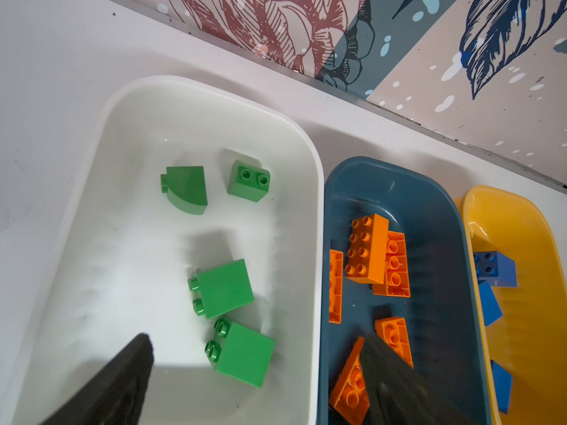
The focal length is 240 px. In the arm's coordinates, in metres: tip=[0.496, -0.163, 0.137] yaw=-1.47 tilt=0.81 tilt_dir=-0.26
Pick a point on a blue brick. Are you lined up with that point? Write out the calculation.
Blue brick: at (495, 267)
Where the gripper would land if lowered straight down: (210, 316)
Offset right in the image: about 0.348 m
Offset up in the image: about 0.034 m
Image right, in the arm's axes = (cos(yaw), sin(yaw)) = (cos(-1.47), sin(-1.47)) = (0.101, -0.995)
Image up, in the arm's axes = (-sin(yaw), cos(yaw)) = (0.995, 0.101)
Move = offset right * image right + offset up * image up = 0.348 * (0.101, -0.995) + 0.034 * (0.995, 0.101) = (0.069, -0.343) m
Goal = tip + move = (0.496, -0.163) + (0.069, -0.343) = (0.565, -0.506) m
Distance to move = sqrt(0.069^2 + (-0.343)^2) = 0.350 m
Lined up (within 0.02 m)? 0.350 >= 0.02, so no
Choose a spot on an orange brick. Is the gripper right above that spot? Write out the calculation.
Orange brick: at (366, 267)
Where the gripper would land if lowered straight down: (210, 316)
Offset right in the image: about 0.149 m
Offset up in the image: about 0.033 m
Image right, in the arm's axes = (cos(yaw), sin(yaw)) = (cos(-1.47), sin(-1.47)) = (0.101, -0.995)
Image up, in the arm's axes = (-sin(yaw), cos(yaw)) = (0.995, 0.101)
Move = offset right * image right + offset up * image up = 0.149 * (0.101, -0.995) + 0.033 * (0.995, 0.101) = (0.048, -0.145) m
Goal = tip + move = (0.496, -0.163) + (0.048, -0.145) = (0.544, -0.308) m
Distance to move = sqrt(0.048^2 + (-0.145)^2) = 0.153 m
Lined up (within 0.02 m)? 0.153 >= 0.02, so no
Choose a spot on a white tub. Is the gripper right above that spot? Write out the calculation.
White tub: at (136, 245)
Where the gripper would land if lowered straight down: (210, 316)
Offset right in the image: about -0.057 m
Offset up in the image: about 0.050 m
Image right, in the arm's axes = (cos(yaw), sin(yaw)) = (cos(-1.47), sin(-1.47)) = (0.101, -0.995)
Image up, in the arm's axes = (-sin(yaw), cos(yaw)) = (0.995, 0.101)
Move = offset right * image right + offset up * image up = -0.057 * (0.101, -0.995) + 0.050 * (0.995, 0.101) = (0.044, 0.062) m
Goal = tip + move = (0.496, -0.163) + (0.044, 0.062) = (0.540, -0.101) m
Distance to move = sqrt(0.044^2 + 0.062^2) = 0.076 m
Lined up (within 0.02 m)? 0.076 >= 0.02, so no
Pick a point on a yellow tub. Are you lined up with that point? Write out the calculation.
Yellow tub: at (531, 341)
Where the gripper would land if lowered straight down: (210, 316)
Offset right in the image: about 0.394 m
Offset up in the image: about -0.047 m
Image right, in the arm's axes = (cos(yaw), sin(yaw)) = (cos(-1.47), sin(-1.47)) = (0.101, -0.995)
Image up, in the arm's axes = (-sin(yaw), cos(yaw)) = (0.995, 0.101)
Move = offset right * image right + offset up * image up = 0.394 * (0.101, -0.995) + (-0.047) * (0.995, 0.101) = (-0.007, -0.397) m
Goal = tip + move = (0.496, -0.163) + (-0.007, -0.397) = (0.489, -0.560) m
Distance to move = sqrt((-0.007)^2 + (-0.397)^2) = 0.397 m
Lined up (within 0.02 m)? 0.397 >= 0.02, so no
